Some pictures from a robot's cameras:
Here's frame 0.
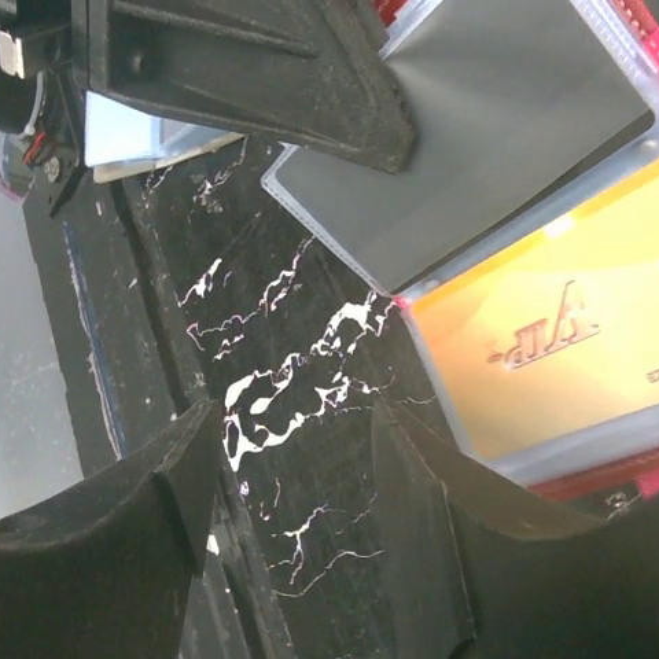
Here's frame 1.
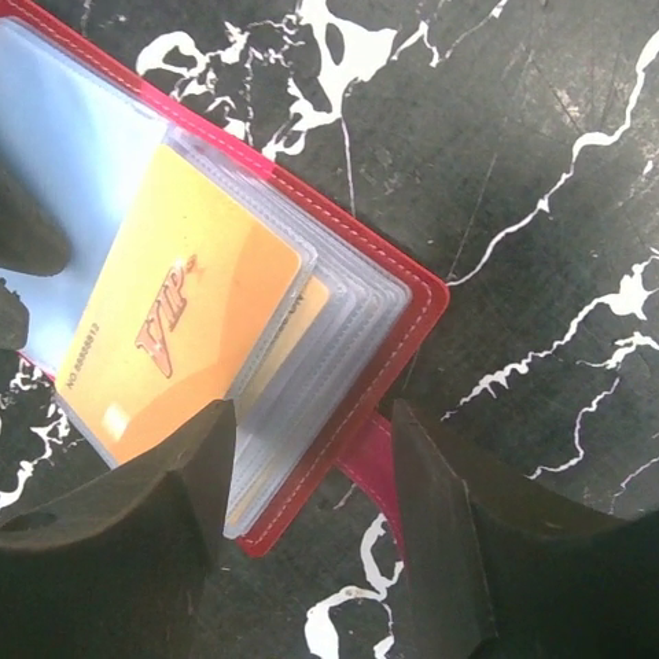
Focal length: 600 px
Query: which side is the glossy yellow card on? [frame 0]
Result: right
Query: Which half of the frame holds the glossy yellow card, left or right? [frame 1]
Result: left
